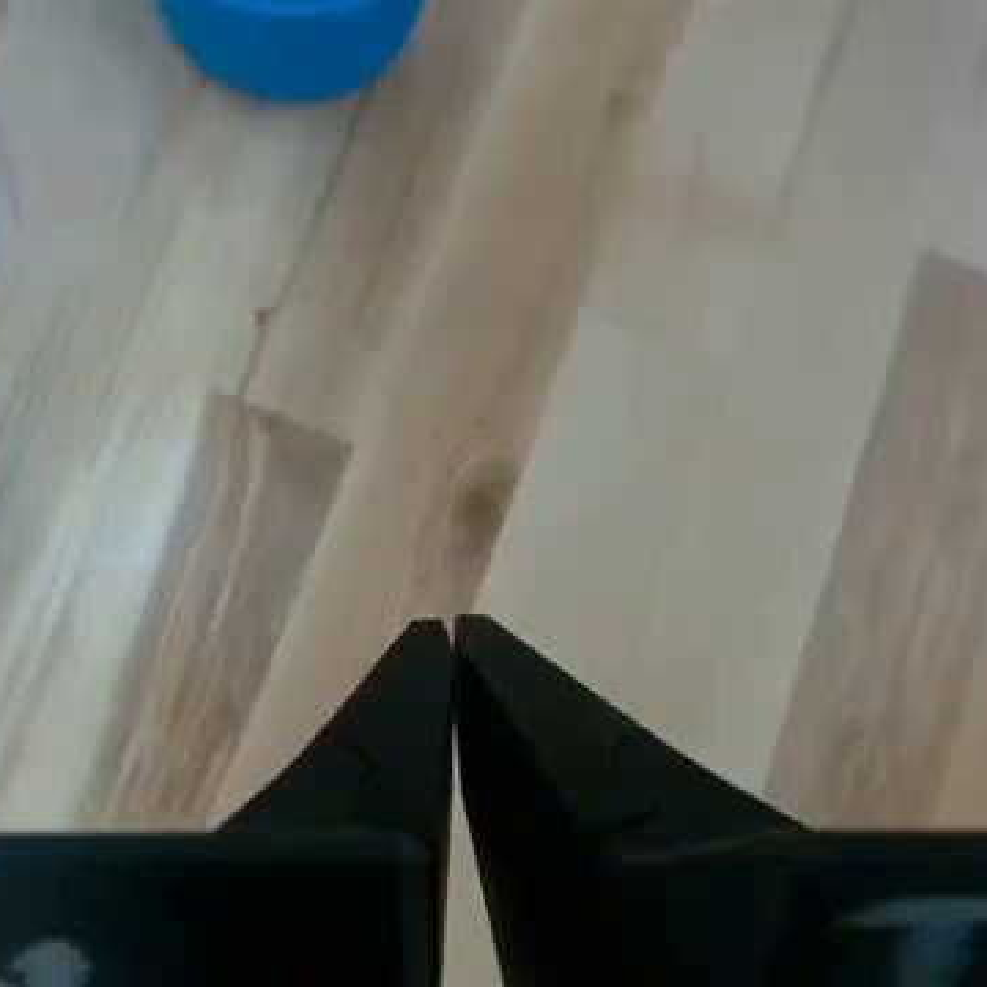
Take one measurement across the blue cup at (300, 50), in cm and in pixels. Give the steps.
Actual size ≈ 5.4 cm
Opposite edges: (187, 50), (398, 50)
Apparent size = 398 - 187 = 211 px
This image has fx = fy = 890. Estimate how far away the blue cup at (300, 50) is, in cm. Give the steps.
Depth = focal length · actual size / apparent size = 890 · 5.4 / 211 = 22.8 cm
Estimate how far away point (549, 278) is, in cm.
24.2
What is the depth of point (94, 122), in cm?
23.8
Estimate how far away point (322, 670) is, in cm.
22.3
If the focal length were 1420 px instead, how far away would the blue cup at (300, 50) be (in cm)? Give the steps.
Depth = focal length · actual size / apparent size = 1420 · 5.4 / 211 = 36.3 cm
